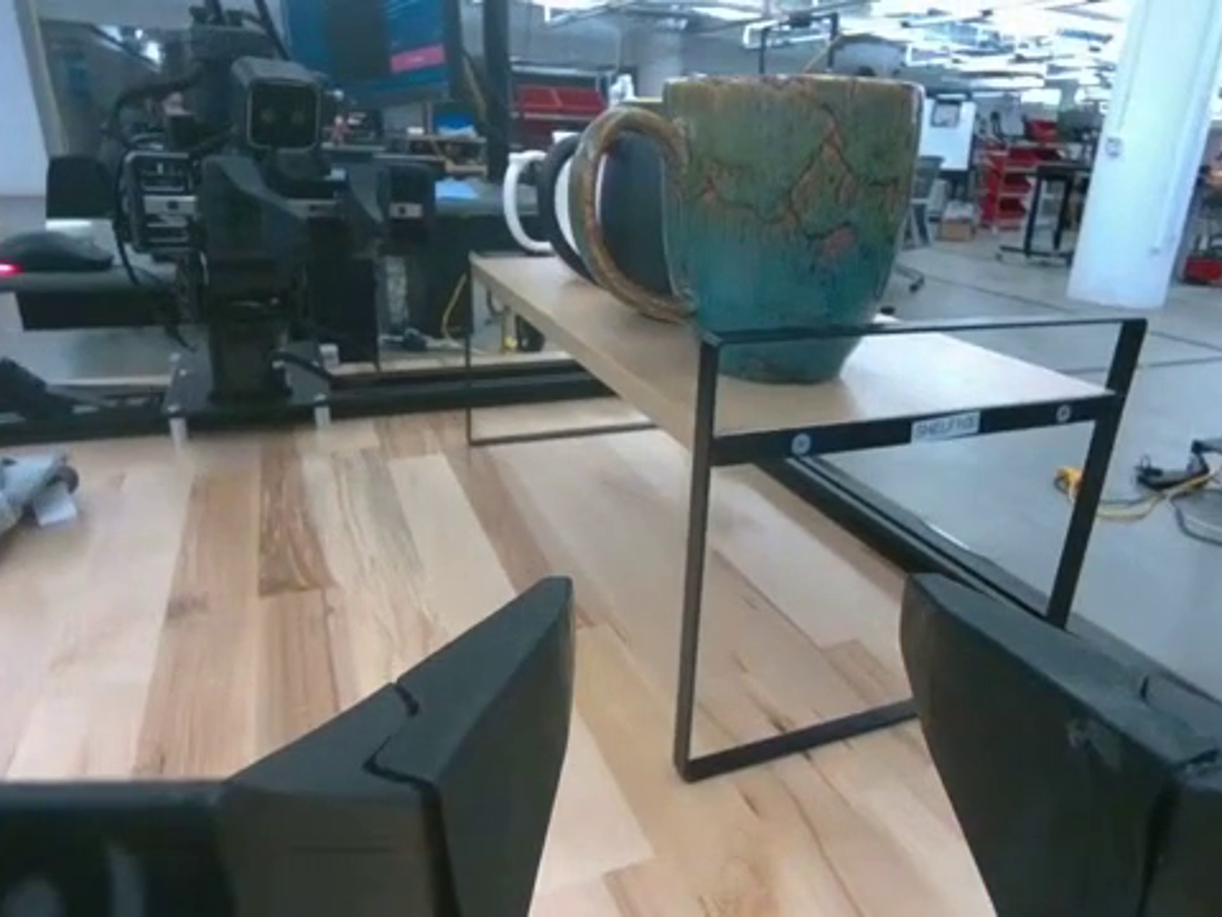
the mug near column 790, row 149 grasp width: 12 cm
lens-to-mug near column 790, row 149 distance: 29 cm
